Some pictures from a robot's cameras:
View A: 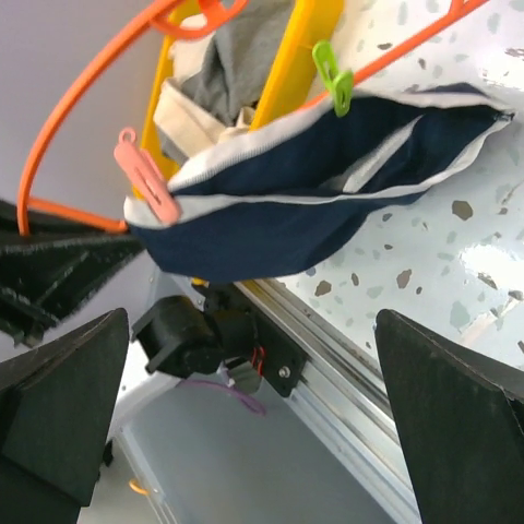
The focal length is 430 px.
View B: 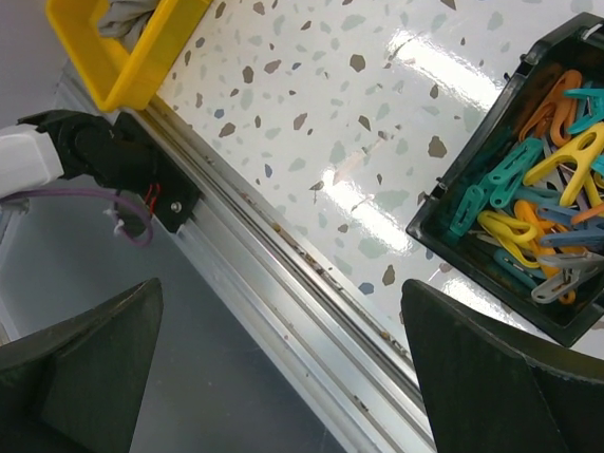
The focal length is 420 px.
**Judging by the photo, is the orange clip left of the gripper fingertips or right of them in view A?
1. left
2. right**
1. left

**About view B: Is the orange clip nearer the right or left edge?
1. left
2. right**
2. right

